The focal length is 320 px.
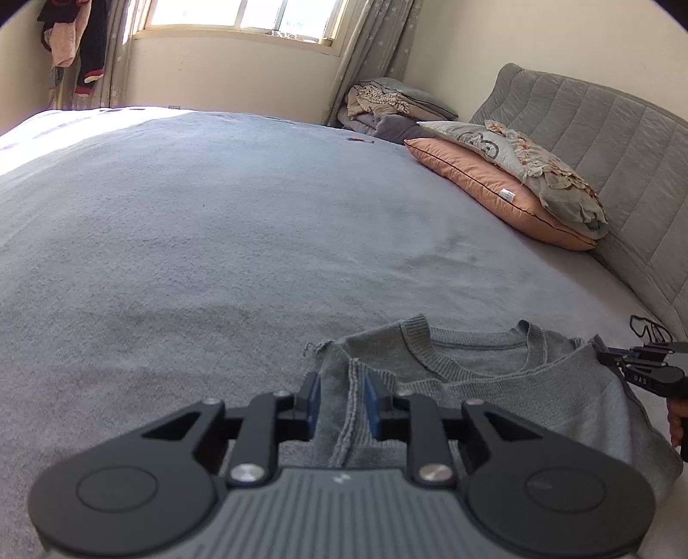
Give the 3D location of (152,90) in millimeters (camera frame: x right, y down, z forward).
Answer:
(-1300, -1464, 1563)

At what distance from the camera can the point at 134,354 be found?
19.4 cm

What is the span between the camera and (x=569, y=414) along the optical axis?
24.7 cm

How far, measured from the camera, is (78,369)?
165 millimetres

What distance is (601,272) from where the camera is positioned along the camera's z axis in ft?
2.38

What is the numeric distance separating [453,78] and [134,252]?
218.7 cm

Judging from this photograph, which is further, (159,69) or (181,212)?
(159,69)

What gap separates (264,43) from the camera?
5.304 ft

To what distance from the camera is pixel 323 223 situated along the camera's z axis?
43.8cm

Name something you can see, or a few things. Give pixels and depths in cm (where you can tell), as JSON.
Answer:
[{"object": "grey knit sweater", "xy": [495, 387], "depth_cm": 24.5}, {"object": "grey bed cover", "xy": [215, 237], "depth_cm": 33.6}, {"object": "quilted grey headboard", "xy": [602, 129]}, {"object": "window", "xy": [258, 13]}]

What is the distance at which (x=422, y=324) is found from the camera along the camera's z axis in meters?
0.29

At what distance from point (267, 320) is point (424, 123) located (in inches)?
44.32

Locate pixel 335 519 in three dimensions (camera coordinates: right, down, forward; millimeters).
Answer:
(-1, 38, 47)

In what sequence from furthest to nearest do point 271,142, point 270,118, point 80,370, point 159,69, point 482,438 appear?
point 159,69, point 270,118, point 271,142, point 80,370, point 482,438

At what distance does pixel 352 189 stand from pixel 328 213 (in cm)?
16.1

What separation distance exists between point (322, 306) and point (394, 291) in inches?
3.70

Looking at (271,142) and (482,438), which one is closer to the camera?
(482,438)

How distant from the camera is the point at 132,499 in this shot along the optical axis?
4.3cm
